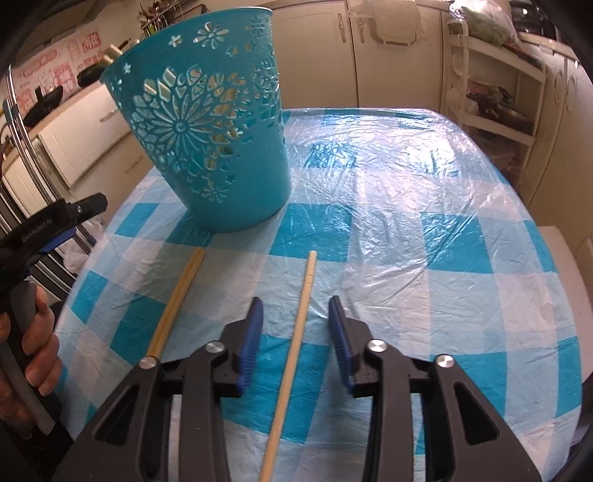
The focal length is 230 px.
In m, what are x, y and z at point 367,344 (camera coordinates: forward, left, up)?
(0.079, -0.027, -0.037)

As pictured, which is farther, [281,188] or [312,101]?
[312,101]

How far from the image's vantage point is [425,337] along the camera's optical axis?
0.104m

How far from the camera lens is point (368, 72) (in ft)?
2.251

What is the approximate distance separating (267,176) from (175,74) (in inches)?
3.91

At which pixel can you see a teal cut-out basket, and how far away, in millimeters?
[207,130], 111 millimeters

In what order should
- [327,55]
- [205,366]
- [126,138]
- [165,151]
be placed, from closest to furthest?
[205,366] → [165,151] → [327,55] → [126,138]

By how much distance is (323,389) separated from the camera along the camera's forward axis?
0.099m

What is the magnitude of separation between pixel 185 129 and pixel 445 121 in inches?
13.83

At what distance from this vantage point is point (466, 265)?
4.89 inches

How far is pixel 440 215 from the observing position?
0.155 m

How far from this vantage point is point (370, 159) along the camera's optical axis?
0.707ft

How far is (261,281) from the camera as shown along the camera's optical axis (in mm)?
149

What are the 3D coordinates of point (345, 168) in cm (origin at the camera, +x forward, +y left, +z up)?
(21.2, -5.0, 7.9)

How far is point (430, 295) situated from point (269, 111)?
155 millimetres

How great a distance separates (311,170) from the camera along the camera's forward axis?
0.219m

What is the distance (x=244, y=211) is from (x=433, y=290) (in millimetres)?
144

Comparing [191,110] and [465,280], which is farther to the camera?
[465,280]

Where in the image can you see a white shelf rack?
[493,93]

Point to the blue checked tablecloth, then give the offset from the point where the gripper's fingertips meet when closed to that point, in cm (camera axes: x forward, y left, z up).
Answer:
(408, 185), offset (5.4, -10.0, 9.3)
